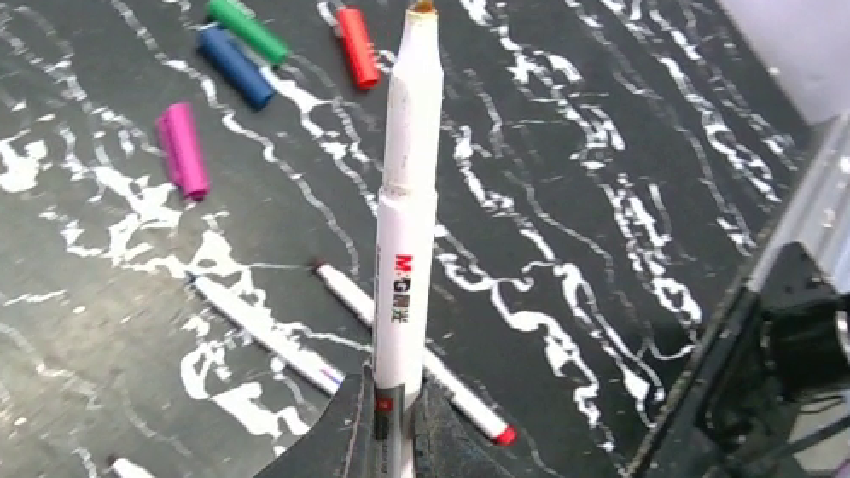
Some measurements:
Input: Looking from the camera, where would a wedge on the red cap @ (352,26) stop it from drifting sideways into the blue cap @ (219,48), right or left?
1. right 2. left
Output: 2
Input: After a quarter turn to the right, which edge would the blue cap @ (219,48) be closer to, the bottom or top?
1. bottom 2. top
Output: 2
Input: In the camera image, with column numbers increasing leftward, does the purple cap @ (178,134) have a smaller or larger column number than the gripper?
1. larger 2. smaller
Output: 1
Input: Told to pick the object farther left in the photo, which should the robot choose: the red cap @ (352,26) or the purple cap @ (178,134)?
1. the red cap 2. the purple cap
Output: 2
